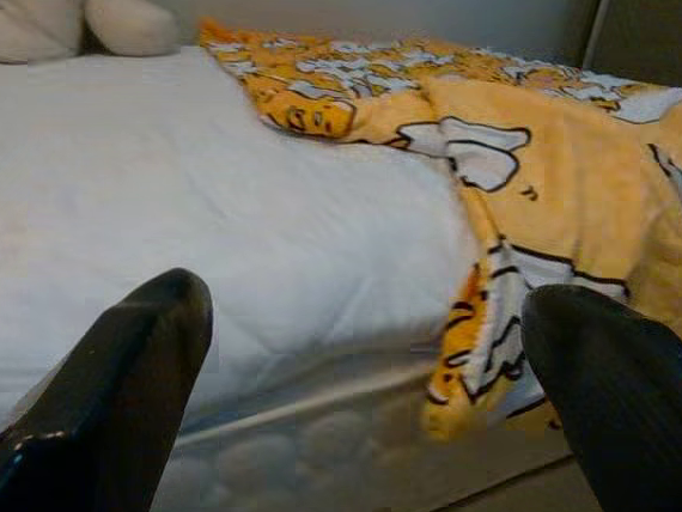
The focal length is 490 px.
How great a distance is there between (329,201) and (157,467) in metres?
0.440

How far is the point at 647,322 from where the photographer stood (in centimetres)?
7.8

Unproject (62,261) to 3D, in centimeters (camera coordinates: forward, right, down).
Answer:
(39.2, -22.7, 0.5)

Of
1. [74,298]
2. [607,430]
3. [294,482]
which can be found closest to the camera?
[607,430]

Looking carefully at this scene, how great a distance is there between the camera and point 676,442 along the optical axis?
0.204ft

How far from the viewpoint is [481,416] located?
38.9cm

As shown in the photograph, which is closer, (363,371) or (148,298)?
(148,298)

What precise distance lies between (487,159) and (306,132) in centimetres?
25.9

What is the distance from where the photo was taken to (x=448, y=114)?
62.1cm

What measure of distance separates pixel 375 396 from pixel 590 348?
1.193ft

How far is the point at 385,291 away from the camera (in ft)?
1.409

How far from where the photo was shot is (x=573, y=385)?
0.085 m

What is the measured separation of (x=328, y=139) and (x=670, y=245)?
0.419m

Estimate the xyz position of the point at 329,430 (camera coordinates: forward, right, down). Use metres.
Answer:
(0.422, -0.010, 0.152)

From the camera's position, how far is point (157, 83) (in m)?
0.907

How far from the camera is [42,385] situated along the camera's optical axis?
6.2cm

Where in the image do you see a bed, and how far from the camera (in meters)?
(168, 211), 0.473 meters

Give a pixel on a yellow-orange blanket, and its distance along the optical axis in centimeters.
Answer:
[573, 175], 51.2 centimeters

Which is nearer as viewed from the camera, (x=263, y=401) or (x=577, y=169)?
(x=263, y=401)
